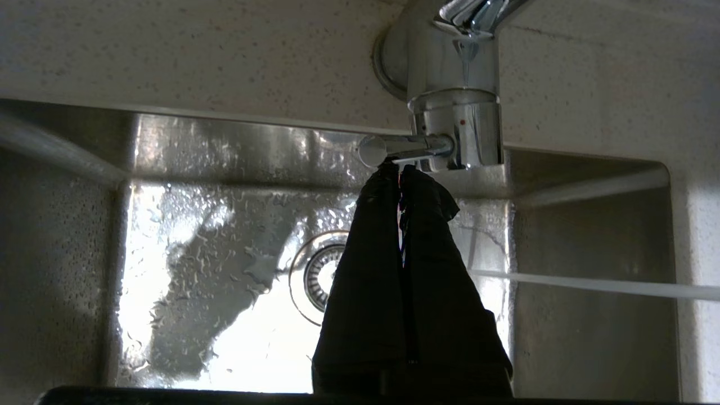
Checking: how far is the point at (188, 62) from my camera right now? I need it in centimeters. Digits only.
19.8
closest to cam between the point at (73, 369) and the point at (463, 98)?
point at (463, 98)
Please report the distance between the lens and the point at (124, 277). I need it in centimeters. Digits only.
37.2
Depth check: is the point at (163, 16) in front of the point at (468, 18) from the camera's point of view? Write 1 for yes and 0 for no.
0
Is the point at (231, 70) out past 10 cm from the camera? Write 1 for yes and 0 for no.
1
